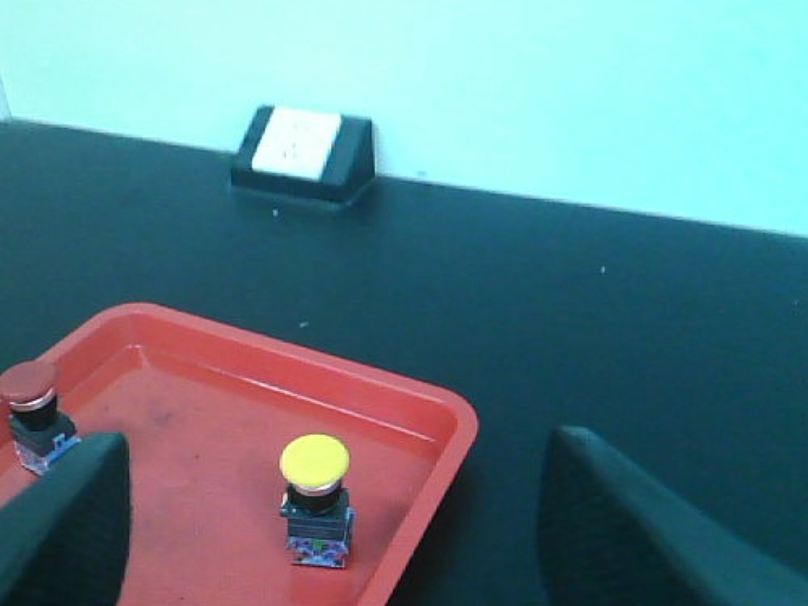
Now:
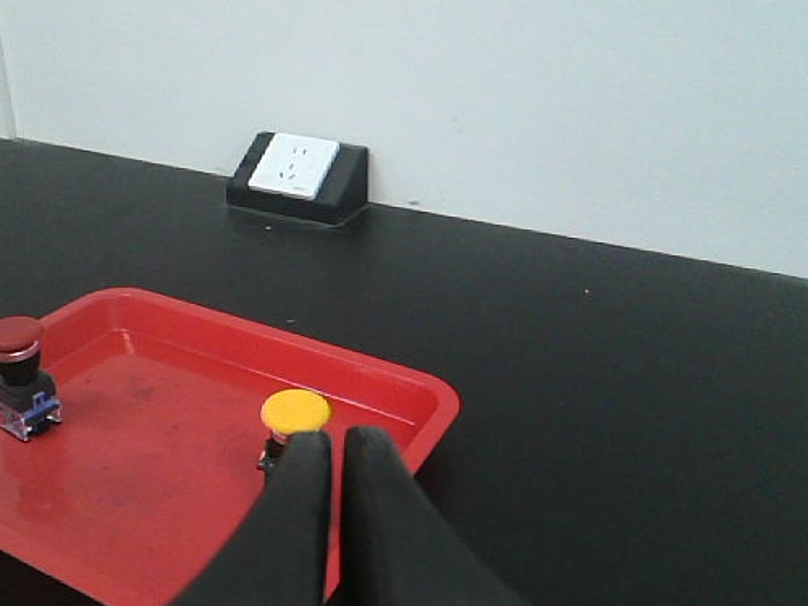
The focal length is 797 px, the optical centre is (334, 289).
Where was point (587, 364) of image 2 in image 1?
[605, 357]
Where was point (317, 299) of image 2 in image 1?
[329, 296]
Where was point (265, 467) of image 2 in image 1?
[287, 513]
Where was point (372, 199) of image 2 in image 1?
[379, 172]
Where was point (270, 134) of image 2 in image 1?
[270, 109]
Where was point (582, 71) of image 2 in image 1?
[592, 36]
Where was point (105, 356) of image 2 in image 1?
[122, 372]
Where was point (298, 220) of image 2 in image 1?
[305, 201]
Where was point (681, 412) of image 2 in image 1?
[701, 409]
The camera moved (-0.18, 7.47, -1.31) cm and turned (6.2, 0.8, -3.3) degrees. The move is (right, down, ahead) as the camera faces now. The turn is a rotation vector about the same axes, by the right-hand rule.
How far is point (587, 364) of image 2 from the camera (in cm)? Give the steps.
Same point in image 1: (605, 357)
Lens distortion: small
Corrected for the turn = (605, 357) rotated by (-6.2, -0.8, 3.3) degrees = (590, 460)
Disparity in y = 460 − 364 = 96 px
Pixels from centre = 460 − 289 = 171 px
Depth = (focal length × move down − pixels from centre × move ahead) / disparity = (797 × 7.47 − 171 × (-1.31)) / 96 = (5953.59 − (-224.01)) / 96 = 6177.6 / 96 = 64.4 cm
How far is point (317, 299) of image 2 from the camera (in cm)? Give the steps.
Same point in image 1: (329, 296)
Lens distortion: small
Corrected for the turn = (329, 296) rotated by (-6.2, -0.8, 3.3) degrees = (315, 382)
Disparity in y = 382 − 299 = 83 px
Pixels from centre = 382 − 289 = 93 px
Depth = (focal length × move down − pixels from centre × move ahead) / disparity = (797 × 7.47 − 93 × (-1.31)) / 83 = (5953.59 − (-121.83)) / 83 = 6075.42 / 83 = 73.2 cm
